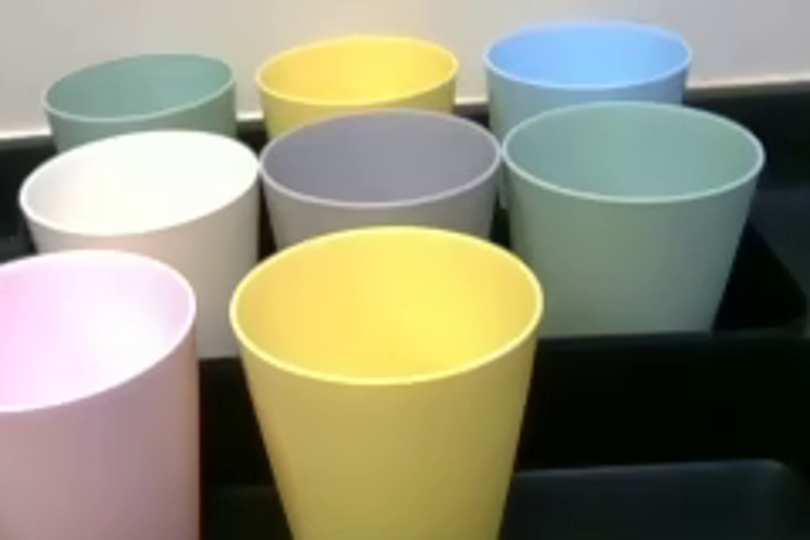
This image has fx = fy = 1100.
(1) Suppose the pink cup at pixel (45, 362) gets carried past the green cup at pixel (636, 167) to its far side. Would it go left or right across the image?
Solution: right
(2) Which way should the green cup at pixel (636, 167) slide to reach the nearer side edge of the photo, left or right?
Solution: right
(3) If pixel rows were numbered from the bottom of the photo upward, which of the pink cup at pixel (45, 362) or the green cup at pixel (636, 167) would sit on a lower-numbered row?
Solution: the pink cup
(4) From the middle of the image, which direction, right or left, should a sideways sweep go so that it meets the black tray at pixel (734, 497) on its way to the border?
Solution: right
